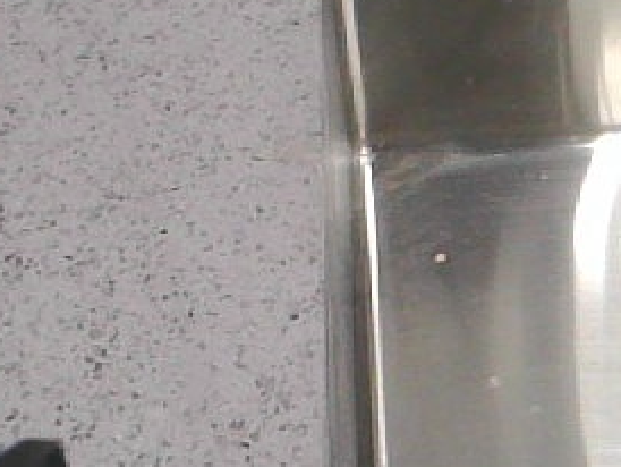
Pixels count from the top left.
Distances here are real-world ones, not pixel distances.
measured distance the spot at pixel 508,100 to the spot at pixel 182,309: 30.2cm.
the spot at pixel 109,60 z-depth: 37.3cm.
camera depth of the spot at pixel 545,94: 56.7cm.
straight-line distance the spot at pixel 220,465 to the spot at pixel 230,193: 8.7cm.
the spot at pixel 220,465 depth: 29.2cm.
